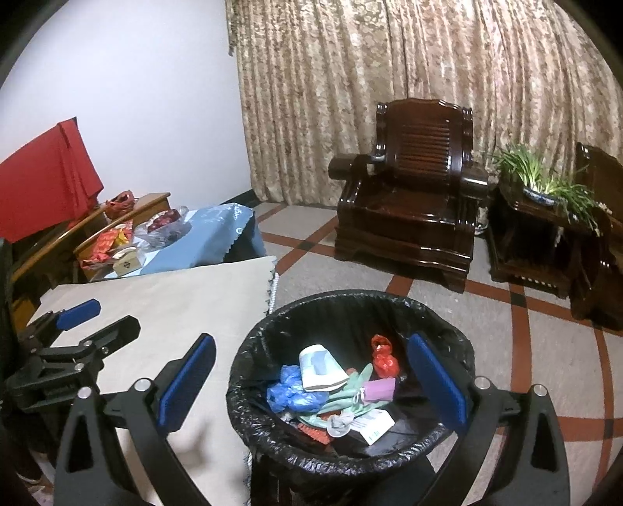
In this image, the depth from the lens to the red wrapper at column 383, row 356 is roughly 40.9 centimeters.
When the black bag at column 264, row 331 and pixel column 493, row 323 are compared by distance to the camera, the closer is the black bag at column 264, row 331.
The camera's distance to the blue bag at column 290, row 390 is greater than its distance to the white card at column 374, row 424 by 5.0 centimeters.
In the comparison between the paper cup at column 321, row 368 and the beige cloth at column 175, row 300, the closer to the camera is the paper cup.
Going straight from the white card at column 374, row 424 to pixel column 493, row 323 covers 97.0 centimeters.
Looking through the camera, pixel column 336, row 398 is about 34.9 centimeters away.
